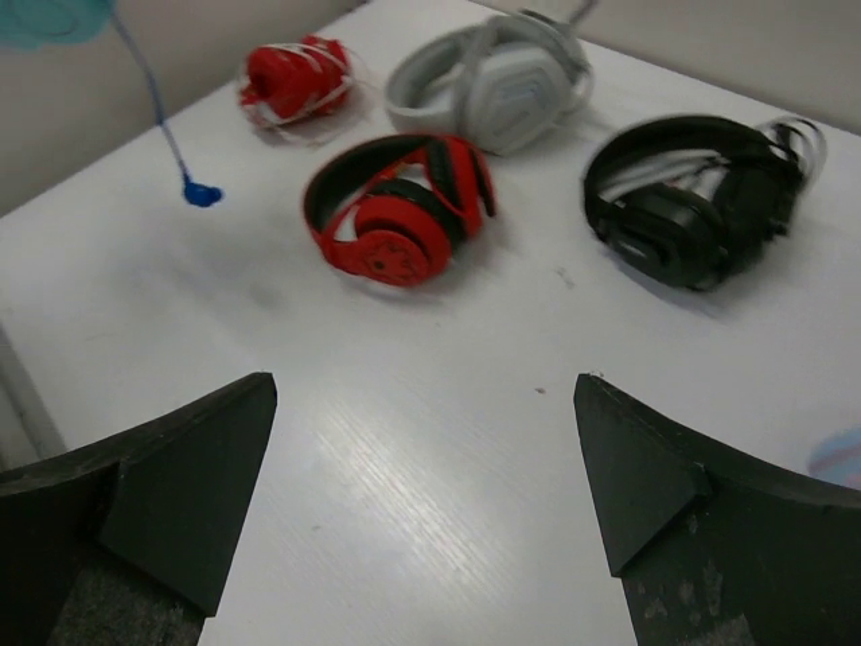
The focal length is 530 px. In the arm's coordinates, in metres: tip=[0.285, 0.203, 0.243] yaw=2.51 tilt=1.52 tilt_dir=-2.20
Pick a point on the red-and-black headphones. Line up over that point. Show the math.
Red-and-black headphones: at (410, 228)
Going straight down, the gripper lands at: (482, 566)
Error right in the picture ≈ -0.040 m
Error up in the picture ≈ 0.224 m
Picture right, in the arm's axes = (cos(yaw), sin(yaw)) = (cos(2.51), sin(2.51)) = (-0.807, 0.590)
Picture up, in the arm's axes = (-sin(yaw), cos(yaw)) = (-0.590, -0.807)
Move = error right × picture right + error up × picture up = -0.040 × (-0.807, 0.590) + 0.224 × (-0.590, -0.807) = (-0.100, -0.204) m
Goal = tip + move = (0.285, 0.203) + (-0.100, -0.204) = (0.185, -0.001) m
Length of the move = √((-0.100)² + (-0.204)²) = 0.227 m
Already lined up (within 0.02 m)? 0.227 ≥ 0.02, so no
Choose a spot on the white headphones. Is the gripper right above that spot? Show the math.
White headphones: at (518, 77)
Going straight down, the gripper lands at: (482, 566)
Error right in the picture ≈ 0.056 m
Error up in the picture ≈ 0.387 m
Picture right, in the arm's axes = (cos(yaw), sin(yaw)) = (cos(2.51), sin(2.51)) = (-0.807, 0.590)
Picture up, in the arm's axes = (-sin(yaw), cos(yaw)) = (-0.590, -0.807)
Move = error right × picture right + error up × picture up = 0.056 × (-0.807, 0.590) + 0.387 × (-0.590, -0.807) = (-0.274, -0.279) m
Goal = tip + move = (0.285, 0.203) + (-0.274, -0.279) = (0.011, -0.076) m
Length of the move = √((-0.274)² + (-0.279)²) = 0.391 m
Lined up (within 0.02 m)? 0.391 ≥ 0.02, so no
